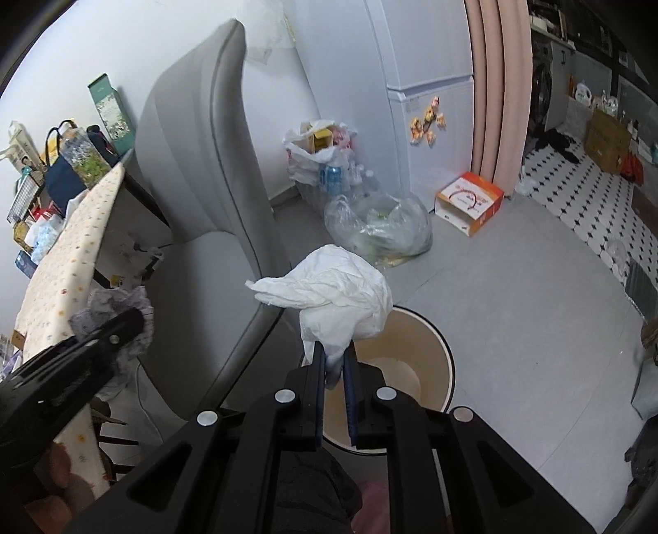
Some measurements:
In camera coordinates, the white tissue wad at pixel x=337, y=296 has a depth of 135 millimeters.
In camera coordinates, the spot at pixel x=297, y=206 has a depth of 1254 millimeters.
In camera coordinates, the spot at pixel x=515, y=395 has a depth of 566 millimeters.
In camera coordinates, the open bin at pixel x=407, y=366 has a depth of 545 millimeters.
